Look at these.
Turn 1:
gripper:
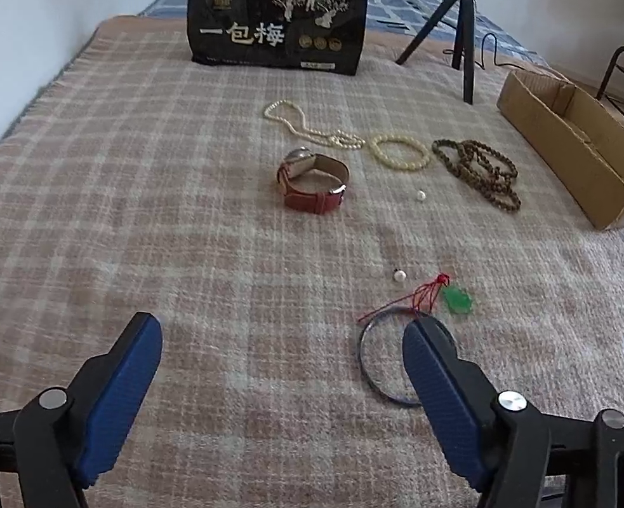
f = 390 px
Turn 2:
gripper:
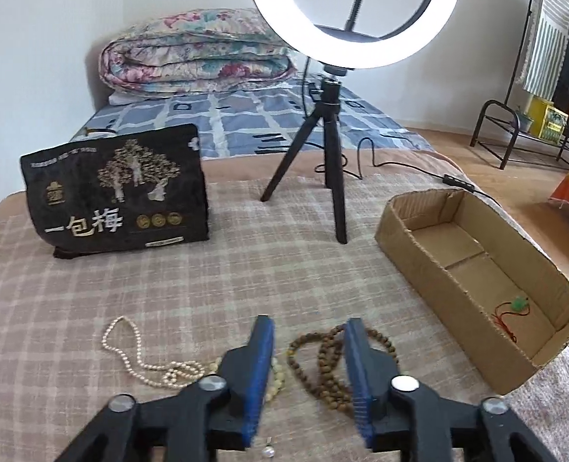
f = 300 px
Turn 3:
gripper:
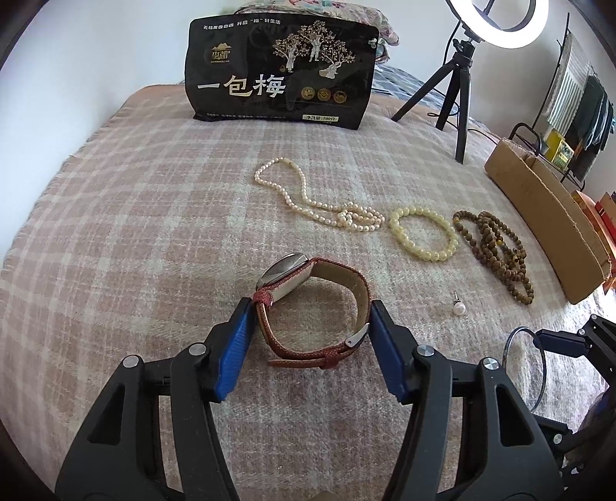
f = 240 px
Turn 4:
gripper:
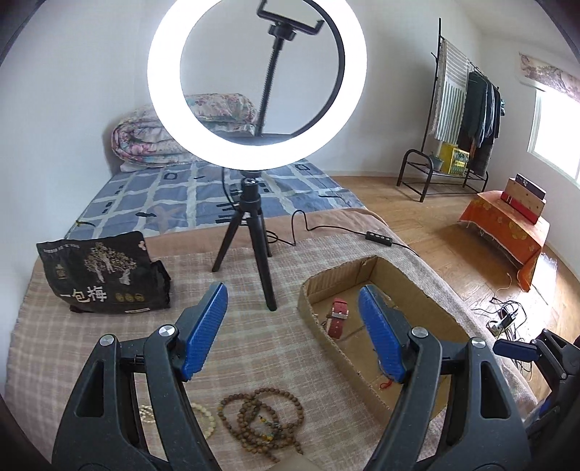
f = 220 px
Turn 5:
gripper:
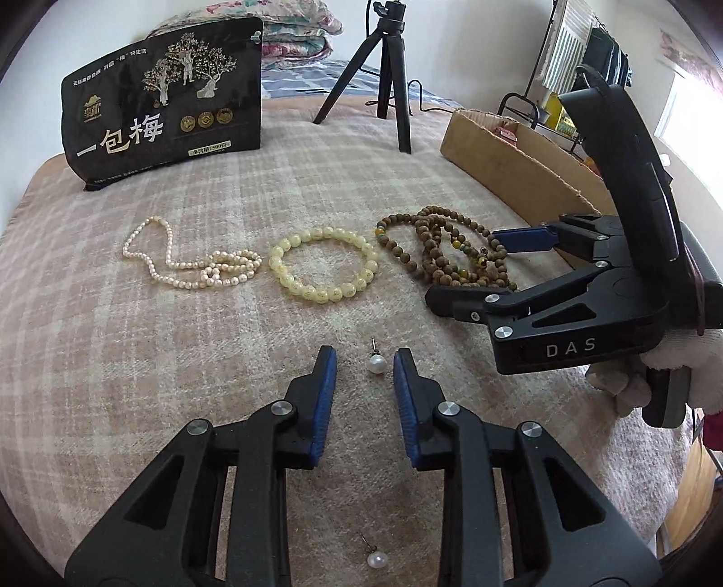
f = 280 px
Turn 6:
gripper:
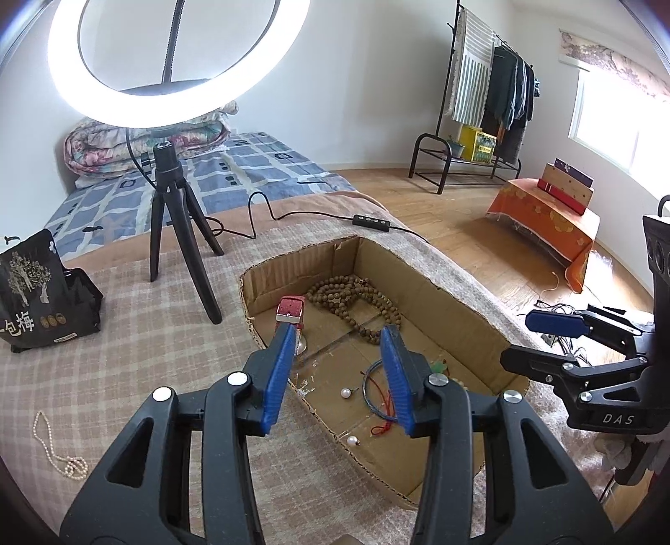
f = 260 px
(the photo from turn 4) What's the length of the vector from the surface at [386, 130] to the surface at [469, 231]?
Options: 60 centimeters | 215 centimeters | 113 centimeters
113 centimeters

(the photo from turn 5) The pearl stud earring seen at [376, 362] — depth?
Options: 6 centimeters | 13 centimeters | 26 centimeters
13 centimeters

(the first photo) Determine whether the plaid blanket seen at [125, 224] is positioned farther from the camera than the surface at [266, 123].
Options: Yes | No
No

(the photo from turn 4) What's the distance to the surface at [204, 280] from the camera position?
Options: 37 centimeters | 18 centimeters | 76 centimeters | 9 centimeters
37 centimeters

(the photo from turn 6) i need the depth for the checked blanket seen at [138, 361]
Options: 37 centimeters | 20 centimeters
20 centimeters

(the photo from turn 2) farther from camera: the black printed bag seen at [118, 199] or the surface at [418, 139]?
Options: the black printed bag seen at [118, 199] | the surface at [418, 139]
the surface at [418, 139]

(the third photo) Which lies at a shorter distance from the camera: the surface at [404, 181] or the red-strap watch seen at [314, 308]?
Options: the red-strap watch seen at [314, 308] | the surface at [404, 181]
the red-strap watch seen at [314, 308]

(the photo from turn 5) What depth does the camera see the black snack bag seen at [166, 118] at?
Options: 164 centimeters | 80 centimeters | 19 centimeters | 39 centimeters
19 centimeters

